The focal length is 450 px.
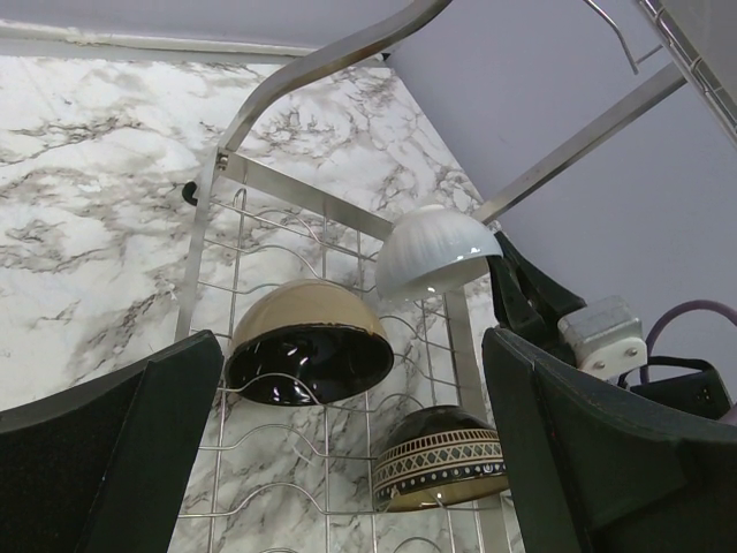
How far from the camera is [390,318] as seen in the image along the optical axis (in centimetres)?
50.8

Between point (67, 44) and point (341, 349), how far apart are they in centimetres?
37.8

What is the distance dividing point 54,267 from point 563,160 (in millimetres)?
385

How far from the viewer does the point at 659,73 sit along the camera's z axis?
30.5 cm

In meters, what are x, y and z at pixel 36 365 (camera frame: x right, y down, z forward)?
(-0.211, 0.052, 0.280)

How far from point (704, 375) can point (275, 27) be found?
60.8 centimetres

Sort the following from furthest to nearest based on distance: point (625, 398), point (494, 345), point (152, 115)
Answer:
point (152, 115)
point (494, 345)
point (625, 398)

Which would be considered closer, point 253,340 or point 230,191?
point 253,340

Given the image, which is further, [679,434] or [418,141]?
[418,141]

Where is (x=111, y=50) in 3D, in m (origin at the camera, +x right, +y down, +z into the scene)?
(-0.256, -0.228, 0.437)

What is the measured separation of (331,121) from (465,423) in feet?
1.462

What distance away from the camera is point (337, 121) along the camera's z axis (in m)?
0.619

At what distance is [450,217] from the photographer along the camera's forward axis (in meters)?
0.380

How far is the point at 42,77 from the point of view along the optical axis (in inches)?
14.54

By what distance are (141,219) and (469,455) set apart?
312mm

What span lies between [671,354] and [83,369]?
2.739 ft

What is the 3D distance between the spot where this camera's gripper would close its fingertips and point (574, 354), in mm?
185

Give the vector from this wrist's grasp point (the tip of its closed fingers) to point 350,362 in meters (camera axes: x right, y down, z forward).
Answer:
(-0.009, 0.040, 0.180)

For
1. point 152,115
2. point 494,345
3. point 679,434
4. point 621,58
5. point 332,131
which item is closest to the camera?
point 679,434

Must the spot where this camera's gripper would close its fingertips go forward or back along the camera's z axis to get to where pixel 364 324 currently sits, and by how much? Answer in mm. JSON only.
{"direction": "forward", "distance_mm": 137}

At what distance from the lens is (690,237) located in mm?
679

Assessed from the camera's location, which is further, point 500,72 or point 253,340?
point 500,72

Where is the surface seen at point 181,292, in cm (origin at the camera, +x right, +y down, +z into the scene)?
(-15.4, 0.8, 36.1)

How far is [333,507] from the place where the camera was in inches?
14.30

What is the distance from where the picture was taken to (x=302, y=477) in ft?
1.174

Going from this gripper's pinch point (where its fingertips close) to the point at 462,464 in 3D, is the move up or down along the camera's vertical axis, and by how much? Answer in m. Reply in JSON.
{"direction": "down", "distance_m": 0.099}

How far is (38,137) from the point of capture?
345 mm
